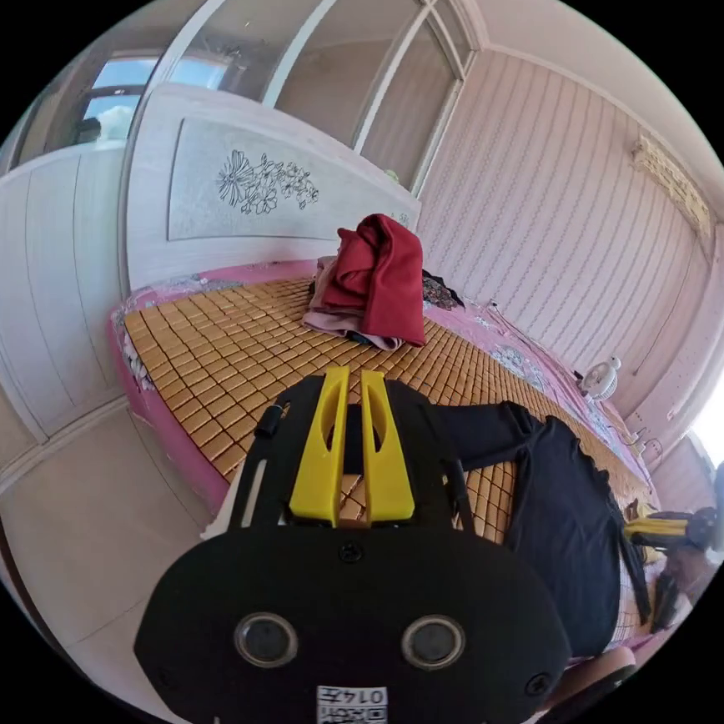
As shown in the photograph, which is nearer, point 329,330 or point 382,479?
point 382,479

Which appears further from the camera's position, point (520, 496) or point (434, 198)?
point (434, 198)

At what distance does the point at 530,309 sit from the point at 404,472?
86.58 inches

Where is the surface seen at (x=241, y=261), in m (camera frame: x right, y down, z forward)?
(-0.410, -0.344, 0.698)

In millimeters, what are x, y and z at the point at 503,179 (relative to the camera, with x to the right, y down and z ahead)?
(1136, -1467, 1343)

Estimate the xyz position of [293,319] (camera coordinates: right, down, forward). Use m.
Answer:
(-0.169, -0.104, 0.559)

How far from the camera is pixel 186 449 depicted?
23.7 cm

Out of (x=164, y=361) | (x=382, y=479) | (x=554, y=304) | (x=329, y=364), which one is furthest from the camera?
(x=554, y=304)

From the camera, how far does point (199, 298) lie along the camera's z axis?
0.493 meters

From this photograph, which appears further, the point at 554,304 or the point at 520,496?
the point at 554,304

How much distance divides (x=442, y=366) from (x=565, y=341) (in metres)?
1.827

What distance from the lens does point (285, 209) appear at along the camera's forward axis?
0.734m

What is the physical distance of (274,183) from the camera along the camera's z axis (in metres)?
0.626

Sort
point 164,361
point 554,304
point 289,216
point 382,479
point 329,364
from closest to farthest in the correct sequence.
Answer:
point 382,479 < point 164,361 < point 329,364 < point 289,216 < point 554,304

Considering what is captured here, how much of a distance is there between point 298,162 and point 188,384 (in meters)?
0.829

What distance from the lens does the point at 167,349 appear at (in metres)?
0.337

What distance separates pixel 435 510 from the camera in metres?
0.059

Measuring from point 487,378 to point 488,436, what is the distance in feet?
1.006

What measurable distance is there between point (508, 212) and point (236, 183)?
192.7 centimetres

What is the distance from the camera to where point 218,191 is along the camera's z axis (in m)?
0.488

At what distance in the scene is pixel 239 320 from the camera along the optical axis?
48.1 cm

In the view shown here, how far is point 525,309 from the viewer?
1698 mm

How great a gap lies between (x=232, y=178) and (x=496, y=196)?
1.915m
